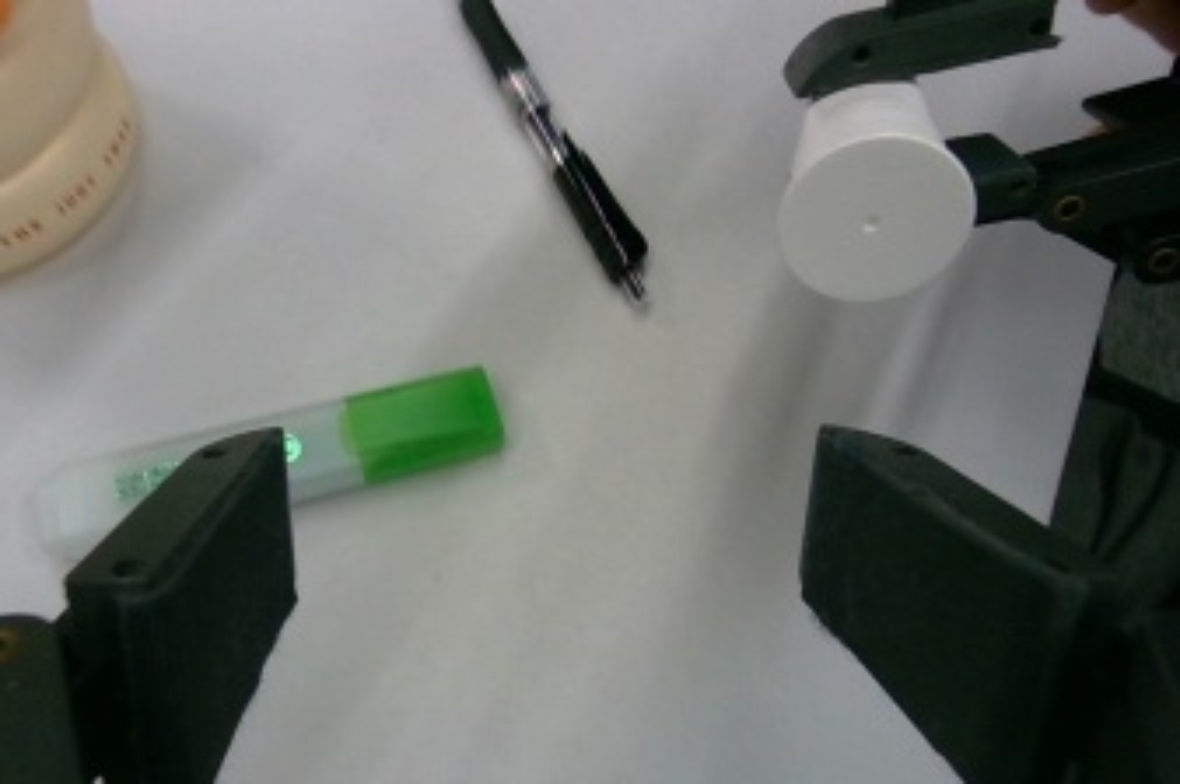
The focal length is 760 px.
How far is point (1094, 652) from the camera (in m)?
0.065
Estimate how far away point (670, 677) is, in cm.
19.4
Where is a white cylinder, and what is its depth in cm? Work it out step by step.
Pixel: (880, 197)
Edges: (877, 85), (877, 299)
Size in pixels = 299 − 85 = 214 px
Physical size ≈ 4.2 cm
Distance from the camera = focal length × physical size / size in pixels = 760 × 4.2 / 214 = 14.9 cm
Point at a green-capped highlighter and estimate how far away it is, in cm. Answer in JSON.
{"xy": [390, 432], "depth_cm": 20.0}
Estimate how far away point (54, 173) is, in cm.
20.8
